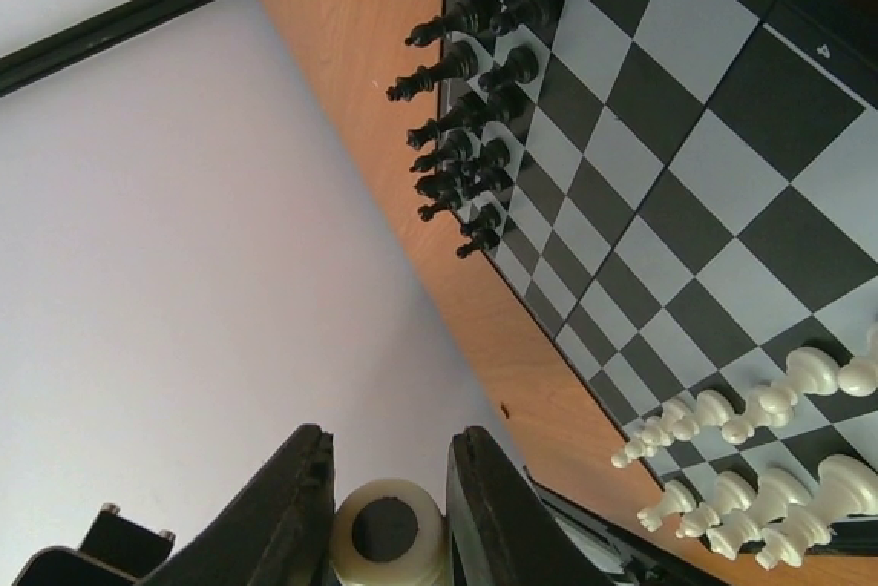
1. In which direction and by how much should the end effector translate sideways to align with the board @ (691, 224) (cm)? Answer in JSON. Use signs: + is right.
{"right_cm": 10.2}
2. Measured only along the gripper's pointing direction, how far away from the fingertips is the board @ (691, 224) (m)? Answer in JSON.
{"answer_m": 0.119}
